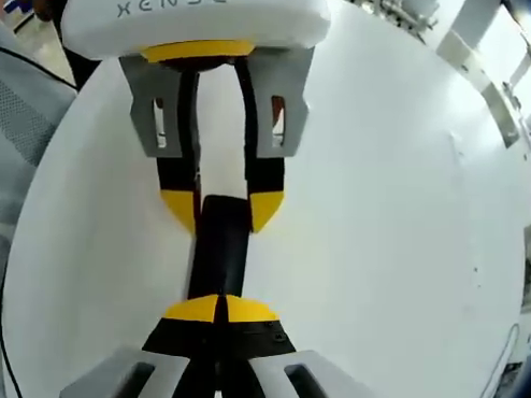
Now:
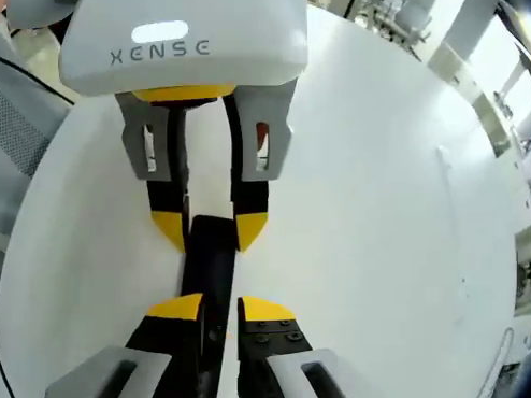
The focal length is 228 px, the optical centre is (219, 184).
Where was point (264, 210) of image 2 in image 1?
[280, 188]
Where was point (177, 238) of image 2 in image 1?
[188, 219]
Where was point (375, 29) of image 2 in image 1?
[382, 15]
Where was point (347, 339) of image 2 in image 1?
[360, 327]
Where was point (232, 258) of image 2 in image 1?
[246, 241]
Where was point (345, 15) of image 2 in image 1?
[352, 0]
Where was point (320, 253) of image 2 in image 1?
[334, 237]
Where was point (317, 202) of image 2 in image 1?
[330, 185]
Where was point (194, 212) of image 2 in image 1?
[205, 192]
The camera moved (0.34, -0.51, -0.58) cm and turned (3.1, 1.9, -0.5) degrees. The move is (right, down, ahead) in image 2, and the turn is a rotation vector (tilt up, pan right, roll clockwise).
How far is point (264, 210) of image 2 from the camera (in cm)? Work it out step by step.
Match in image 1: (280, 188)
Lens distortion: small
Corrected for the turn = (280, 188) rotated by (-3.1, -1.9, 0.5) degrees = (272, 201)
Disparity in y = 201 - 210 = -9 px, too small to triangulate
Estimated depth: about 13.8 cm
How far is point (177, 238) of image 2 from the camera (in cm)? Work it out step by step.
Match in image 1: (188, 219)
Lens distortion: small
Corrected for the turn = (188, 219) rotated by (-3.1, -1.9, 0.5) degrees = (180, 232)
Disparity in y = 232 - 238 = -6 px, too small to triangulate
Estimated depth: about 15.5 cm
